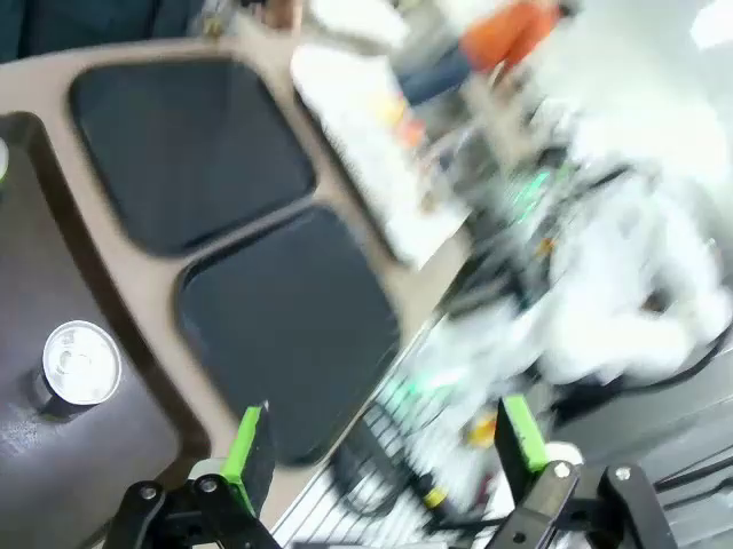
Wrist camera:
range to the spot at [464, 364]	107.0 centimetres
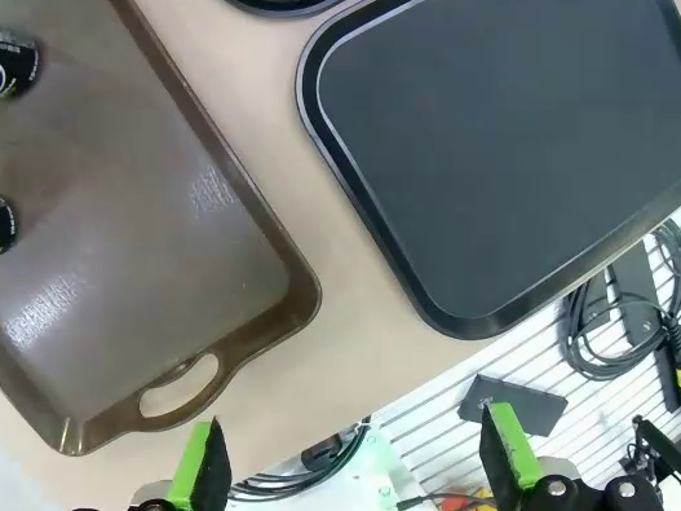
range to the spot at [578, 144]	33.5 centimetres
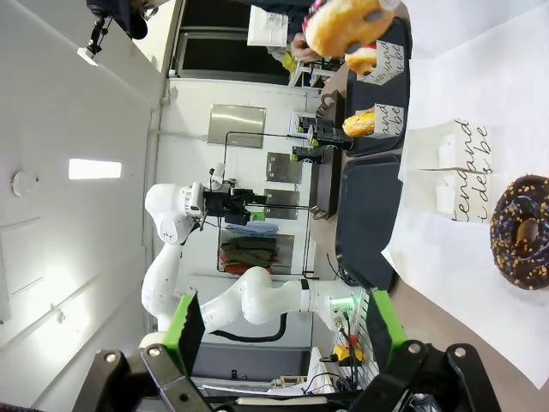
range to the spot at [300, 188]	364.0 centimetres
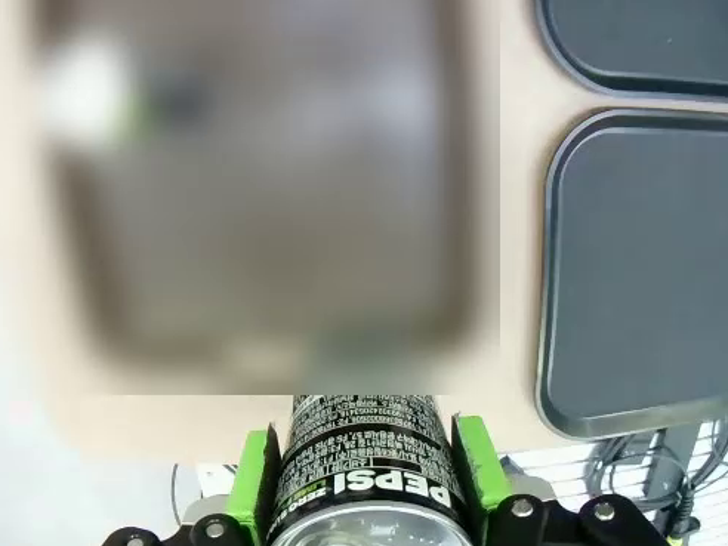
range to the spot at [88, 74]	31.7 centimetres
